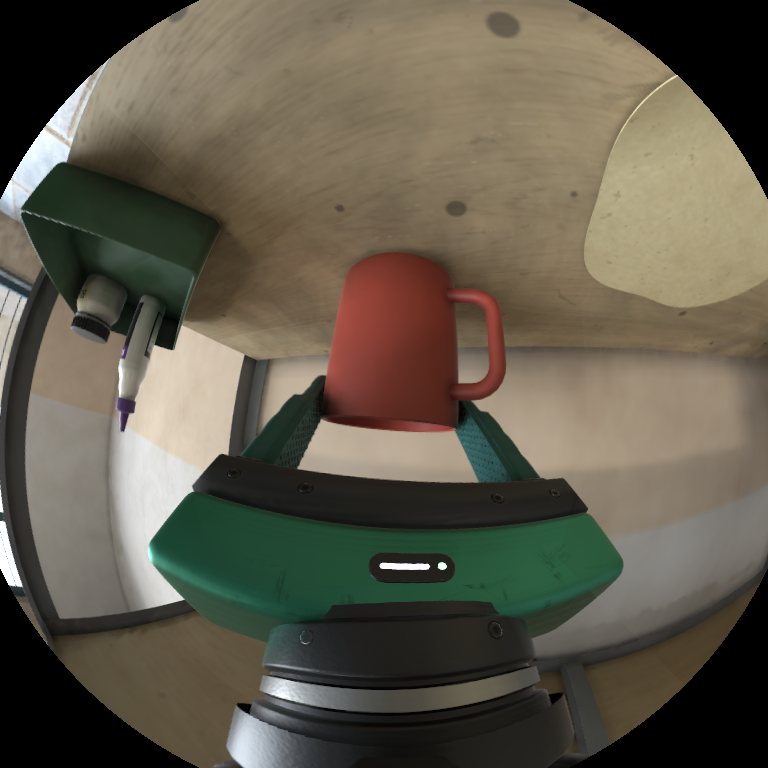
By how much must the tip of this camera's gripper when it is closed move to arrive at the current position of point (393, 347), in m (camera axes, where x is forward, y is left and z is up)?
(-0.060, -0.001, 0.031)

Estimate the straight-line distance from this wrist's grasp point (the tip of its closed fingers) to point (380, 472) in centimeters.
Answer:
18.5

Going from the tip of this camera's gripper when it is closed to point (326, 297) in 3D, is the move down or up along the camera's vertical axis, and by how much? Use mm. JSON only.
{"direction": "up", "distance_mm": 98}

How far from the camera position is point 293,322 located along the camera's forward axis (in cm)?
31.1

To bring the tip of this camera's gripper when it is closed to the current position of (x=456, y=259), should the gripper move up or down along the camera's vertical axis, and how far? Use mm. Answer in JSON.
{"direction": "up", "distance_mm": 106}

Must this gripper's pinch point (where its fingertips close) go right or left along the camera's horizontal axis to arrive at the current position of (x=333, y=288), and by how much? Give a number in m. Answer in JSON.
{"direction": "left", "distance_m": 0.054}

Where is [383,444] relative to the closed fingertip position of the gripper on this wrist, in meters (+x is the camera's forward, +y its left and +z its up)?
(0.152, 0.006, -0.077)

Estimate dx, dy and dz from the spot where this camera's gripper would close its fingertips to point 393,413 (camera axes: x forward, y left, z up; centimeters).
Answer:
(-7.0, 0.0, -0.6)

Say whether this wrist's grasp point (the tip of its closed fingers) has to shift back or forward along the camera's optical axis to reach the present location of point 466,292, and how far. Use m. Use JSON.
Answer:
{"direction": "back", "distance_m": 0.044}

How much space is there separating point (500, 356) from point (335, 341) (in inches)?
4.27

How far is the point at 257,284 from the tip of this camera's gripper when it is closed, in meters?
0.17

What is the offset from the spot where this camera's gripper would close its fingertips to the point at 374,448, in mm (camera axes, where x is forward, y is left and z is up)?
(155, 19, -84)

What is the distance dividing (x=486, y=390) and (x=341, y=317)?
0.11 m

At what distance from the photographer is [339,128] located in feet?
0.26

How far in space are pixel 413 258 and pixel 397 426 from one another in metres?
0.14

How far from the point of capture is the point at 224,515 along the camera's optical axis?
0.05 m

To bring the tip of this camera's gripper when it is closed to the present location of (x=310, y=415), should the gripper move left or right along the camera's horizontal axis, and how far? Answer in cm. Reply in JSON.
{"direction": "left", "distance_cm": 4.8}

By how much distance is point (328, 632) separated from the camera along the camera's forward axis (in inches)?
1.07

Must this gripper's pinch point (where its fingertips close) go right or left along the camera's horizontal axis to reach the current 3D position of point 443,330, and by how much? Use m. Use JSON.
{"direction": "right", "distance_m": 0.034}

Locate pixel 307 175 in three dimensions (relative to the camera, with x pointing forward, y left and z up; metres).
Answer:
(0.110, 0.044, 0.121)
